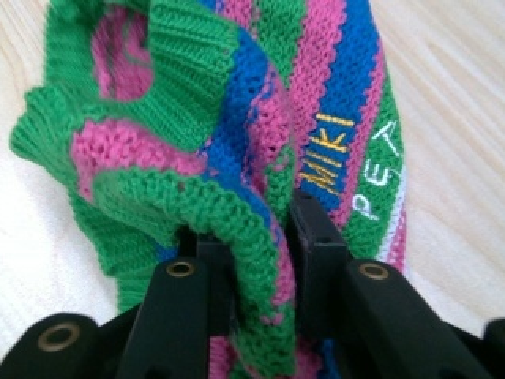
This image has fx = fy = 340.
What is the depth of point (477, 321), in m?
0.125
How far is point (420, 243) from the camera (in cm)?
13.2
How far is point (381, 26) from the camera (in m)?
0.158
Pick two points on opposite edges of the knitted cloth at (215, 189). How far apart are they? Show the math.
Physical size ≈ 9.7 cm
Edges: (68, 189), (404, 189)
Apparent size = 404 − 68 = 336 px
